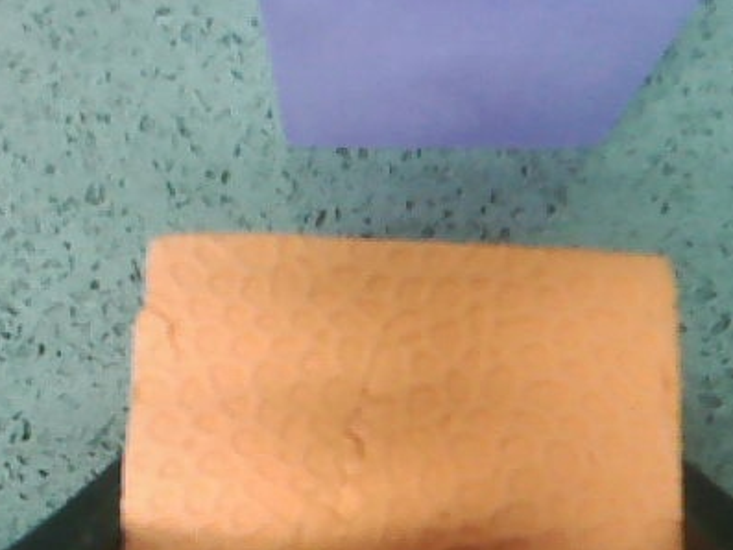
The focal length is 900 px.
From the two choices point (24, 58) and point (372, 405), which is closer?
point (372, 405)

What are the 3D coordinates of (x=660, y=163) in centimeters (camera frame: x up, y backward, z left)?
(2.2, -17.6, -5.7)

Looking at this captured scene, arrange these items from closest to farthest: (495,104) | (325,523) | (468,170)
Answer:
(325,523), (495,104), (468,170)

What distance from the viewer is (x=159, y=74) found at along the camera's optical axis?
0.588 ft

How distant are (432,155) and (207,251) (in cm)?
8.4

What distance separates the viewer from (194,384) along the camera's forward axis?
9.5 centimetres

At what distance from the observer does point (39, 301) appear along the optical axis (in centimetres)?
16.8

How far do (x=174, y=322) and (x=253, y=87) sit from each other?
0.091 m

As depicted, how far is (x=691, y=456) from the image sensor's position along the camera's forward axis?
0.161 m

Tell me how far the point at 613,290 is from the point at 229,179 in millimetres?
94

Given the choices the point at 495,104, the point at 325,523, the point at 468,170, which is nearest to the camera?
the point at 325,523

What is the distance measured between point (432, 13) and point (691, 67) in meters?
0.078

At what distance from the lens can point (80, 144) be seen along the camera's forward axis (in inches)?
6.91

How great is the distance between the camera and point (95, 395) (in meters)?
0.163

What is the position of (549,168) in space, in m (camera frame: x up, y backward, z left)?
(0.021, -0.175, -0.035)

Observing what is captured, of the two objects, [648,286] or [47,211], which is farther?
[47,211]

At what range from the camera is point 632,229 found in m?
0.172

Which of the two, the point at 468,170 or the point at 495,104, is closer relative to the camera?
the point at 495,104

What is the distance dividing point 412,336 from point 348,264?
11mm

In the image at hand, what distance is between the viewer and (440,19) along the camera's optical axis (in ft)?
0.419

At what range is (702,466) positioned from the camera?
161 millimetres

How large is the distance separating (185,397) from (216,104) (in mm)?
95

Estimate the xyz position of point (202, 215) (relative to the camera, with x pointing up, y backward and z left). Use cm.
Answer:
(1.1, -17.2, 3.1)
